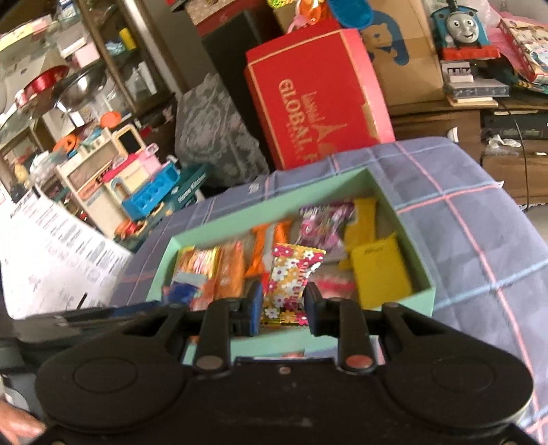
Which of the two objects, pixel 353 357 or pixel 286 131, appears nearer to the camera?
pixel 353 357

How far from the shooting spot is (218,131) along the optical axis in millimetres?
1033

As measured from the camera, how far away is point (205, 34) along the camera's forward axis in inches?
27.55

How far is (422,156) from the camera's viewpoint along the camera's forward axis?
1.451 feet

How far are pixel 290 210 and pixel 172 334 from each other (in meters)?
0.366

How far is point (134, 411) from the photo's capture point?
34 millimetres

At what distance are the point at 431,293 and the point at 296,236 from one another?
244 millimetres

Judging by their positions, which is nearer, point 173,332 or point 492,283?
point 173,332

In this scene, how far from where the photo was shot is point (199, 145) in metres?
1.107

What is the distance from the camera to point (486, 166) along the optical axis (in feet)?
1.983

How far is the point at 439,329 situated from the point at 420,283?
0.196 m

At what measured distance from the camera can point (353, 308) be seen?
0.085m

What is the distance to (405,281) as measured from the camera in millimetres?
249

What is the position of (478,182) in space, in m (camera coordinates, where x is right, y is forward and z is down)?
(0.328, 0.332, -0.074)

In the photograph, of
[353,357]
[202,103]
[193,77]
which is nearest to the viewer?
[353,357]

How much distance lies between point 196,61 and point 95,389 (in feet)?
4.966

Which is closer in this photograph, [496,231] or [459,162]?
[496,231]

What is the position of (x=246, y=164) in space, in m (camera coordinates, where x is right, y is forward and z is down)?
(-0.163, 1.089, -0.271)

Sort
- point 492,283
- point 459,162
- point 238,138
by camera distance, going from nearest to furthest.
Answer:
1. point 492,283
2. point 459,162
3. point 238,138

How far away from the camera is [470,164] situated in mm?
378

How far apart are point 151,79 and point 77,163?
716 mm

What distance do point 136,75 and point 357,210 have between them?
4.691 ft

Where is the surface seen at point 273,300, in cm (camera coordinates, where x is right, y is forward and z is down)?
(-0.6, 13.7, 4.0)
